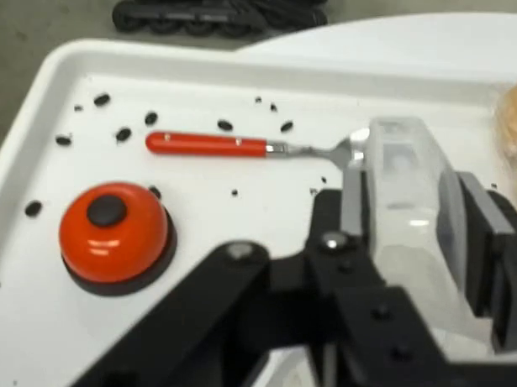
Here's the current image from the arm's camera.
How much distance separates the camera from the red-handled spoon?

Approx. 0.43 metres.

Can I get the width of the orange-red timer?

Approx. 0.06 metres.

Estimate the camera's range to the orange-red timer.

Approx. 0.35 metres.

